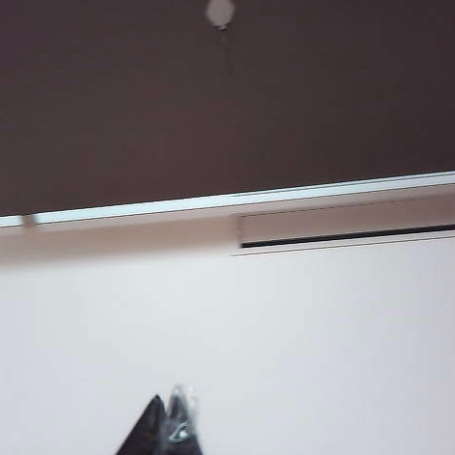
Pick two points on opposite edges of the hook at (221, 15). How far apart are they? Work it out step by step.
Actual span ≈ 3.3 cm
Edges: (205, 15), (233, 15)
Span in pixels = 233 − 205 = 28 px
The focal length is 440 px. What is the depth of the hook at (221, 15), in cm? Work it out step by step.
Depth = focal length × actual span / span in pixels = 440 × 3.3 / 28 = 51.9 cm
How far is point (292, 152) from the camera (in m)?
0.584
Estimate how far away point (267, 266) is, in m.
0.472
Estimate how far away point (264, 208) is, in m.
0.614
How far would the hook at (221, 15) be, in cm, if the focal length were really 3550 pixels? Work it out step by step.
Depth = focal length × actual span / span in pixels = 3550 × 3.3 / 28 = 418.4 cm
